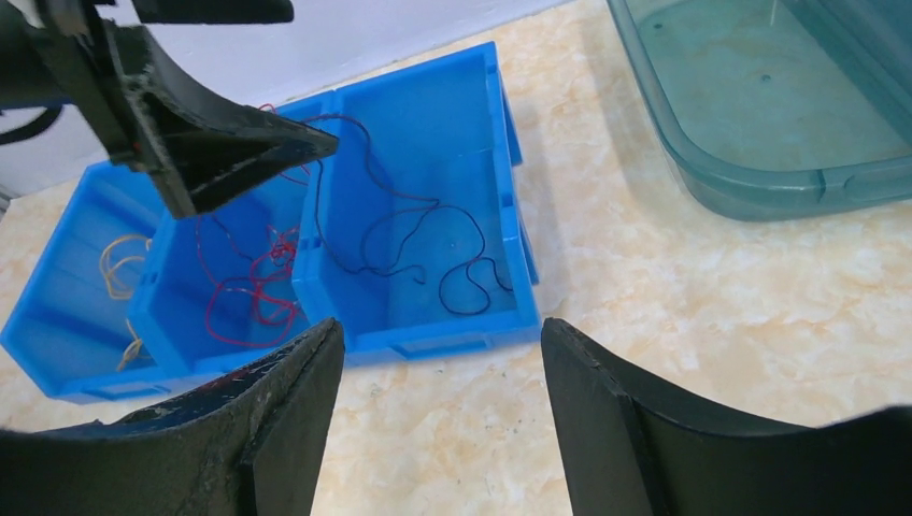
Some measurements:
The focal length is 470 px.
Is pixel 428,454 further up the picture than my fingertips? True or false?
False.
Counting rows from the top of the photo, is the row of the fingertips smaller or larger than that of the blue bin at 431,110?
The row number is larger for the fingertips.
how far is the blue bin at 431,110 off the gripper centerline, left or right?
Looks like 1.8 centimeters to the left.
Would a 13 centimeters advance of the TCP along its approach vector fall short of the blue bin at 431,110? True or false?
true
